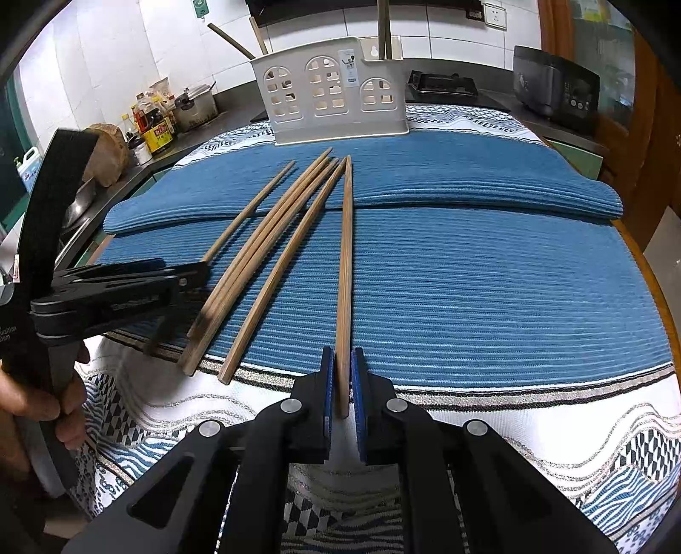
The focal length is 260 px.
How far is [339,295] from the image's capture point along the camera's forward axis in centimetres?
15.0

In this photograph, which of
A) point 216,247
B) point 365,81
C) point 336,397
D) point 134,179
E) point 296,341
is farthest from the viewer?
point 134,179

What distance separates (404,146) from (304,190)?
0.457ft

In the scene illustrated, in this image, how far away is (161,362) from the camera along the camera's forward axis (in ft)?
0.474

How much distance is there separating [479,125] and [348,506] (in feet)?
1.504

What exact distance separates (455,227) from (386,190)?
6.4cm

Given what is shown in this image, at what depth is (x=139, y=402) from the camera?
125mm

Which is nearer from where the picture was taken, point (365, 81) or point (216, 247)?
point (216, 247)

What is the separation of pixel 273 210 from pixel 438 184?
5.46 inches

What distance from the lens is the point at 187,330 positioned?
0.158m

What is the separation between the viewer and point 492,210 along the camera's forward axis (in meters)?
0.183

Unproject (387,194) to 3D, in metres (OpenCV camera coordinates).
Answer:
(0.039, -0.077, 0.199)

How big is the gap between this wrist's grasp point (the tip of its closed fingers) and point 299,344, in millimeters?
26

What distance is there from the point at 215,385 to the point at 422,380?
0.363ft

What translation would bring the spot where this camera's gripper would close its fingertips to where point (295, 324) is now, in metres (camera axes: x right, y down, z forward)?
(-0.026, -0.017, 0.019)

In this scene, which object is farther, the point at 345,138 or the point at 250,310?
the point at 345,138

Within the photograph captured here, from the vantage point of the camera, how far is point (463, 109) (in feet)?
1.176

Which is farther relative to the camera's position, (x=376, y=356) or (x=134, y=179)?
(x=134, y=179)

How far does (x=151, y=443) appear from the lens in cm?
10.7

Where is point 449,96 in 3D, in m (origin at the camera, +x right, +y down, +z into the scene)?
(0.329, -0.577, 0.572)

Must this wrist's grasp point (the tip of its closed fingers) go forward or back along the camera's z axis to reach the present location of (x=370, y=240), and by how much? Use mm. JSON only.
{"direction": "forward", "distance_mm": 52}

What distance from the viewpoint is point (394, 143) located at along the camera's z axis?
27.3 centimetres

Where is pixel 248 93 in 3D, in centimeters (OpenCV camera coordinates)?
(-41.4, -89.2, 89.1)

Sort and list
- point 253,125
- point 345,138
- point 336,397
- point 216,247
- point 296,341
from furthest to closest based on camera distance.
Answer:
point 253,125 → point 345,138 → point 216,247 → point 296,341 → point 336,397

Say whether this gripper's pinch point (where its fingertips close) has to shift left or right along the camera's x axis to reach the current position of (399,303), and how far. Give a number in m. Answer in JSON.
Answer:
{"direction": "right", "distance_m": 0.032}

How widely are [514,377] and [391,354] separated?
6.7 centimetres

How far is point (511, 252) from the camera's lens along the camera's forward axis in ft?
0.505
